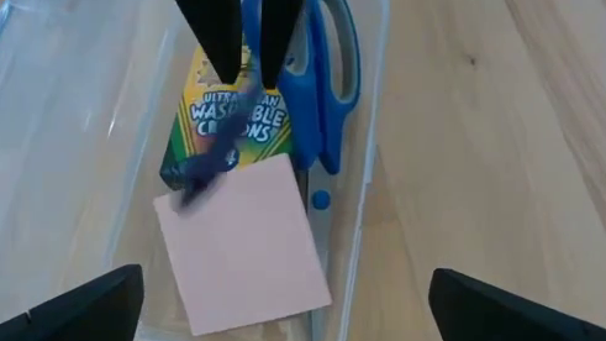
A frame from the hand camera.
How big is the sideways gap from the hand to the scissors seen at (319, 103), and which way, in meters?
right: 0.02m

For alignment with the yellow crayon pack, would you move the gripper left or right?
left

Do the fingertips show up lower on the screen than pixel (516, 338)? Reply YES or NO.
NO

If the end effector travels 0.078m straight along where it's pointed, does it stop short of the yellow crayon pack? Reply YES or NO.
YES

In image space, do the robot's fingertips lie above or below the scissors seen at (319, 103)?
below

